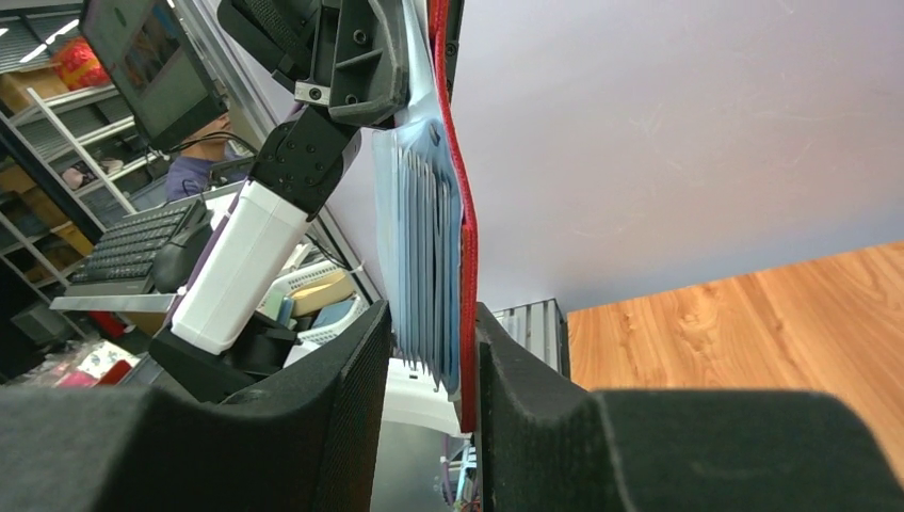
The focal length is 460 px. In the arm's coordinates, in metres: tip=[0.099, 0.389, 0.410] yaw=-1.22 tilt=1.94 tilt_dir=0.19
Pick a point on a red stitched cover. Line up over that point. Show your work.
Red stitched cover: pixel (469, 250)
Where the gripper would land: below the picture
Offset right in the picture ≈ 0.023 m
Offset up in the picture ≈ -0.020 m, ignoring height (the point only appears above the landing spot because of the viewpoint)
Picture right, in the arm's axes = (cos(yaw), sin(yaw)) = (cos(-1.22), sin(-1.22)) = (0.344, -0.939)
Picture up, in the arm's axes = (-sin(yaw), cos(yaw)) = (0.939, 0.344)
Move = offset right × picture right + offset up × picture up = 0.023 × (0.344, -0.939) + (-0.020) × (0.939, 0.344) = (-0.011, -0.028) m
Goal = tip + move = (0.099, 0.389) + (-0.011, -0.028) = (0.088, 0.361) m
Distance to move = √((-0.011)² + (-0.028)²) = 0.030 m
Lined up before the move (within 0.02 m)? 0.030 ≥ 0.02, so no
